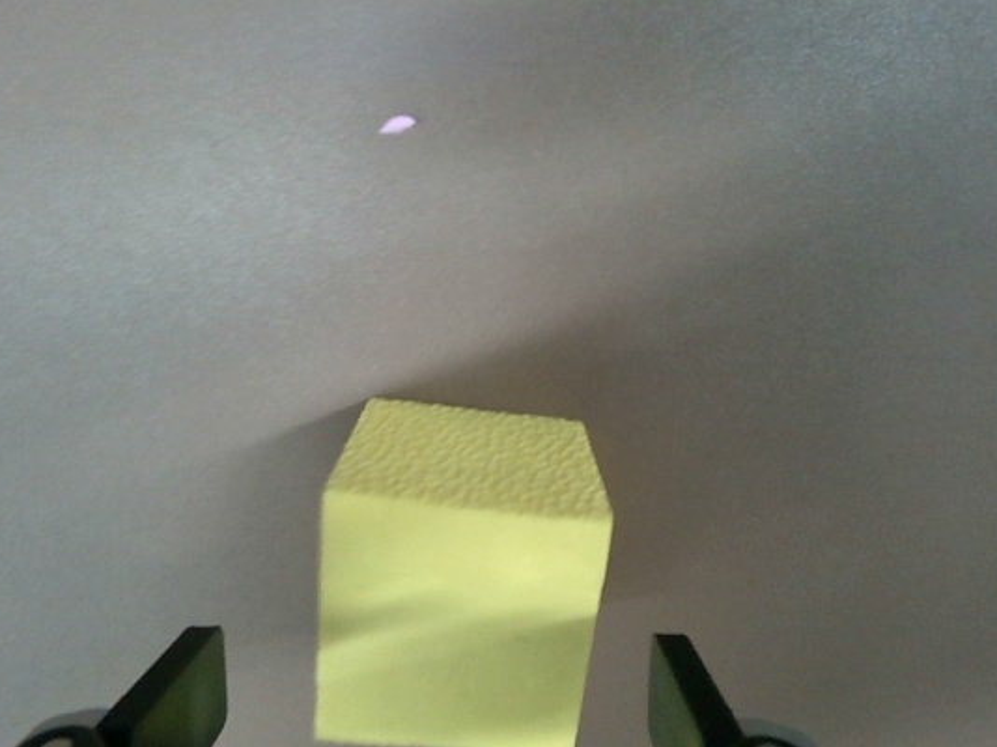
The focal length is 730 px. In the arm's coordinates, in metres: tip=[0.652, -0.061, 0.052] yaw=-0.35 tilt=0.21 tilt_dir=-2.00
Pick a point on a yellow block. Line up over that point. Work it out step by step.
Yellow block: pixel (467, 518)
Spot straight below the gripper: (438, 670)
Error right in the picture ≈ 0.008 m
Error up in the picture ≈ 0.041 m
Picture right, in the arm's axes = (cos(yaw), sin(yaw)) = (cos(-0.35), sin(-0.35)) = (0.939, -0.343)
Picture up, in the arm's axes = (-sin(yaw), cos(yaw)) = (0.343, 0.939)
Move = error right * picture right + error up * picture up = 0.008 * (0.939, -0.343) + 0.041 * (0.343, 0.939) = (0.022, 0.036) m
New position = tip + move = (0.652, -0.061) + (0.022, 0.036) = (0.674, -0.025) m
Distance to move = sqrt(0.022^2 + 0.036^2) = 0.042 m
Lined up before moving (within 0.02 m)? 0.042 >= 0.02, so no
